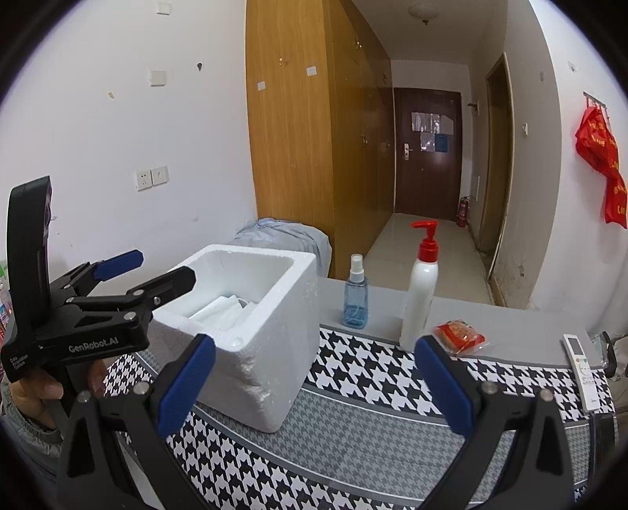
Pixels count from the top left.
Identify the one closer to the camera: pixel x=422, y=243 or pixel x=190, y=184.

pixel x=422, y=243

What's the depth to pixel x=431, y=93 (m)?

2.52

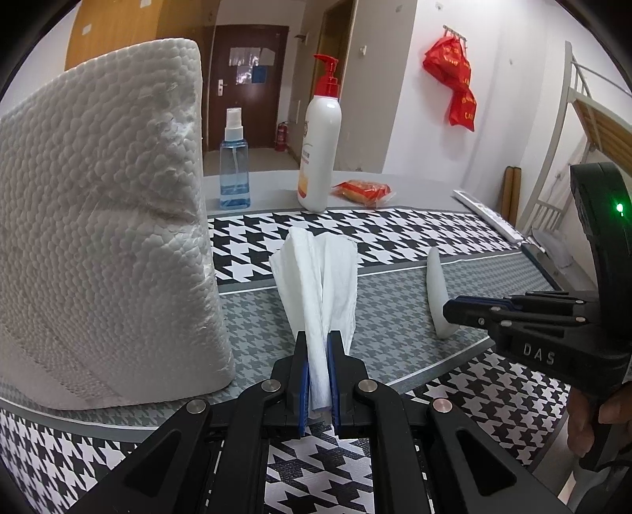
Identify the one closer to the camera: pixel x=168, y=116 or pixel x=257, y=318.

pixel x=168, y=116

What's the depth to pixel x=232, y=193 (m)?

0.28

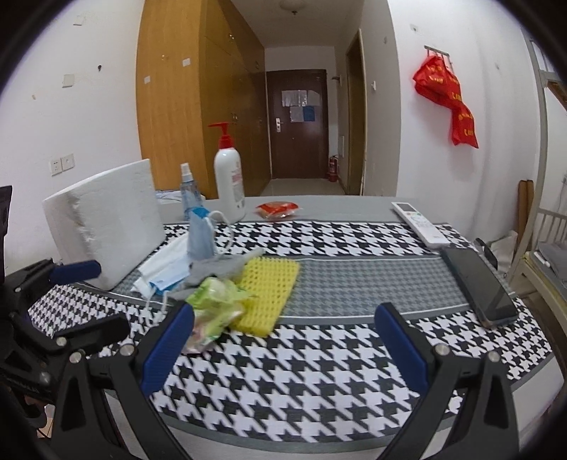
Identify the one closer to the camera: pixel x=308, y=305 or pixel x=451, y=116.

pixel x=308, y=305

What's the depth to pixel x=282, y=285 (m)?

0.24

